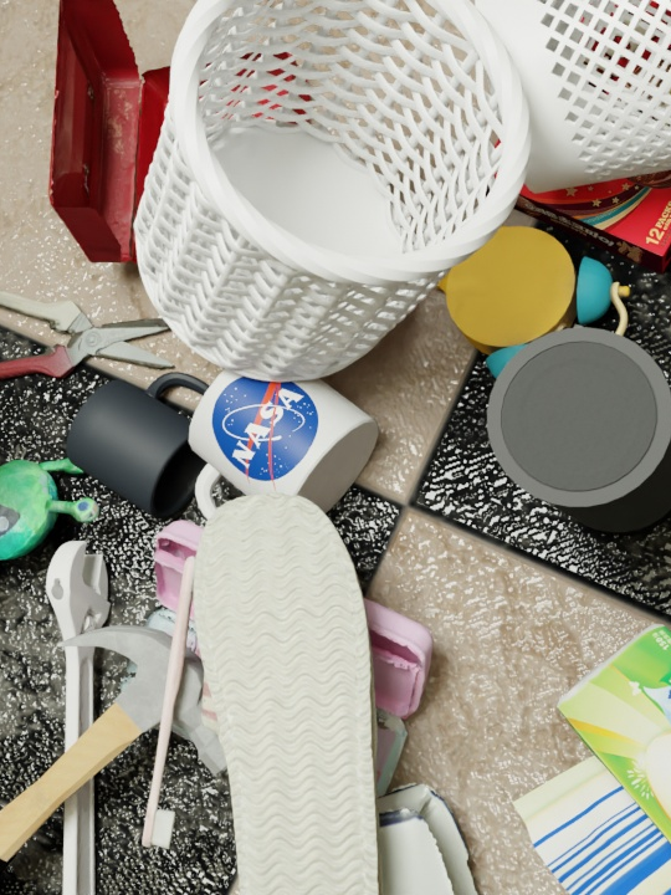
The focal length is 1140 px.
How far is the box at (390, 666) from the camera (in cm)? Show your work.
Edges: (161, 529), (404, 743)
True size across the line of sight ≈ 21.7 cm
Apparent size = sqrt((404 - 161)^2 + (743 - 529)^2) = 324 px
Depth = focal length * true size / apparent size = 1140 * 21.7 / 324 = 76.4 cm
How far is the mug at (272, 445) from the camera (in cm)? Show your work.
Edges: (188, 438), (378, 438)
True size across the line of sight ≈ 12.7 cm
Apparent size = 378 - 188 = 190 px
Depth = focal length * true size / apparent size = 1140 * 12.7 / 190 = 76.2 cm
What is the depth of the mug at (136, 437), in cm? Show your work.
Edges: (165, 374), (165, 519)
True size across the line of sight ≈ 10.3 cm
Apparent size = 519 - 374 = 145 px
Depth = focal length * true size / apparent size = 1140 * 10.3 / 145 = 81.0 cm
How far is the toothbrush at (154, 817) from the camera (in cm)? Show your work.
Edges: (193, 557), (151, 847)
True size across the line of sight ≈ 18.2 cm
Apparent size = sqrt((193 - 151)^2 + (847 - 557)^2) = 293 px
Depth = focal length * true size / apparent size = 1140 * 18.2 / 293 = 70.8 cm
